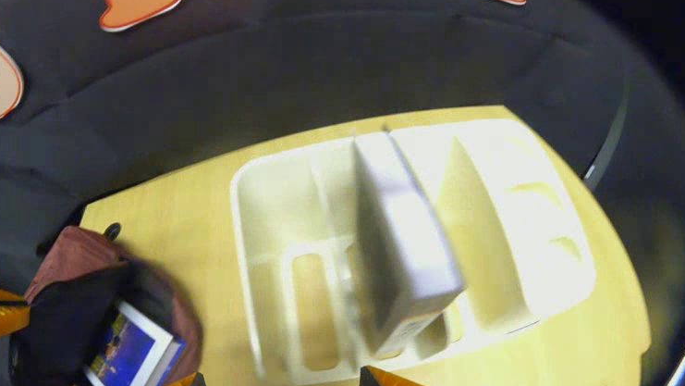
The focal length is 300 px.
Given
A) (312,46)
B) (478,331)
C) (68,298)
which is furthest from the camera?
(312,46)

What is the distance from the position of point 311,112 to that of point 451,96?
0.296 metres

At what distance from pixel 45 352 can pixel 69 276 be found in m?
0.199

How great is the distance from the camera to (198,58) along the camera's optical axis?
35.8cm

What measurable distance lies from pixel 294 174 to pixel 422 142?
14.3 cm

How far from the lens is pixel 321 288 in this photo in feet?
1.255

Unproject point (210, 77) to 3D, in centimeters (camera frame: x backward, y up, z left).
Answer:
(-39.7, 21.5, 18.6)

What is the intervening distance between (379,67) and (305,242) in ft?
1.153

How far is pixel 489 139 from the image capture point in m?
0.306

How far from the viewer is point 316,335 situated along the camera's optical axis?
0.340m

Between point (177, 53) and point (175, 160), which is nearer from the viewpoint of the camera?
point (177, 53)

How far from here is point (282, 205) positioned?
13.86 inches

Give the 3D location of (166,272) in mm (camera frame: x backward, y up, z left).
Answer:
(-421, -146, 297)

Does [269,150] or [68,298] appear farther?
[269,150]

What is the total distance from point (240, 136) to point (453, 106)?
465 millimetres

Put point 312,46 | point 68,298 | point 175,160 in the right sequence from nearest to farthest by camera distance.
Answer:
point 68,298, point 312,46, point 175,160

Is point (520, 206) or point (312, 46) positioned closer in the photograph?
point (520, 206)

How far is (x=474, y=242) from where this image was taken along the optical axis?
32.7 centimetres

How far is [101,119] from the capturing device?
1.236ft

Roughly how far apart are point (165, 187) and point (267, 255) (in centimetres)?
39.1

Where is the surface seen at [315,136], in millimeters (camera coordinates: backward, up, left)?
(-609, 134, 51)

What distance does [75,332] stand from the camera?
0.689 feet

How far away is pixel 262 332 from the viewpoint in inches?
9.28
